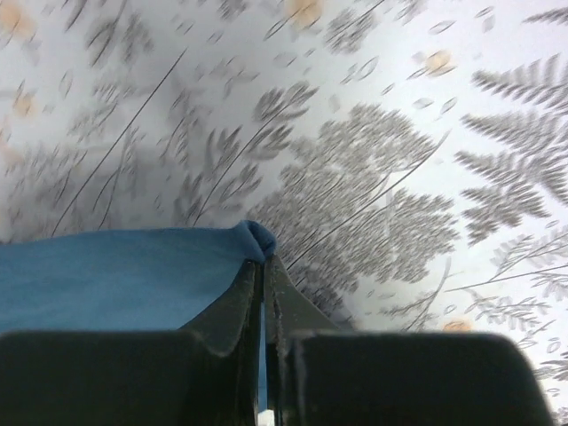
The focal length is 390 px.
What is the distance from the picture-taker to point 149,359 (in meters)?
0.032

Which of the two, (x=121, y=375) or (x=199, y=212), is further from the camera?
(x=199, y=212)

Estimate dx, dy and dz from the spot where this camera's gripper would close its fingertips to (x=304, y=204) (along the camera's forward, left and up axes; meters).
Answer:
(0.061, -0.019, 0.025)

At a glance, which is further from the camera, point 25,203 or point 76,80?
point 25,203

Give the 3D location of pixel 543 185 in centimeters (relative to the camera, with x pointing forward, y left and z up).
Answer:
(20.1, -13.2, 1.4)

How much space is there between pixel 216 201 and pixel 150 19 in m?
0.095

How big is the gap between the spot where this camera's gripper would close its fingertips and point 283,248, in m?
0.073

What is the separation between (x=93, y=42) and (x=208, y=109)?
0.209 ft

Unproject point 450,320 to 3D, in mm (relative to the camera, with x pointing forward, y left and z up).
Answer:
(235, -100, -65)

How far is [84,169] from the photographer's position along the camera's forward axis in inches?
8.16

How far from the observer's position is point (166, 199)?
21.2 cm

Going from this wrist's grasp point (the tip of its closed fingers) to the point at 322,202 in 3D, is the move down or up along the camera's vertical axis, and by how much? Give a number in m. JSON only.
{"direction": "up", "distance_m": 0.025}

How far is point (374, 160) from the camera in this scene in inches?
7.84

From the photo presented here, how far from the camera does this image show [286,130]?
19.5 cm

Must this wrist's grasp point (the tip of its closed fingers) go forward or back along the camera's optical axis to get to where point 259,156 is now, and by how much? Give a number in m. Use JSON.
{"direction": "forward", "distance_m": 0.052}

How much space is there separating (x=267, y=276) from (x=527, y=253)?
16.7cm

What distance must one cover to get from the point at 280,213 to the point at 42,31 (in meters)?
0.150

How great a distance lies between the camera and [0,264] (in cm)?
21.0

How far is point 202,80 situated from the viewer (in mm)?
187

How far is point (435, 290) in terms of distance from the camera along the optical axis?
0.746ft

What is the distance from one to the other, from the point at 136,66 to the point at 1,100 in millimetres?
78

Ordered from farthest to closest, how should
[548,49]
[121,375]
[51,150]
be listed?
[51,150] > [548,49] > [121,375]

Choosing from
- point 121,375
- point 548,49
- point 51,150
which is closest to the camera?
point 121,375

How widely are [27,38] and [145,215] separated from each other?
10.5 cm

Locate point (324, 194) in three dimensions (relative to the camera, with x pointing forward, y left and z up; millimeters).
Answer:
(207, -21, 10)

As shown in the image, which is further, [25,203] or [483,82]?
[25,203]

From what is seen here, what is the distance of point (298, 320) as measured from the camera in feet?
0.280
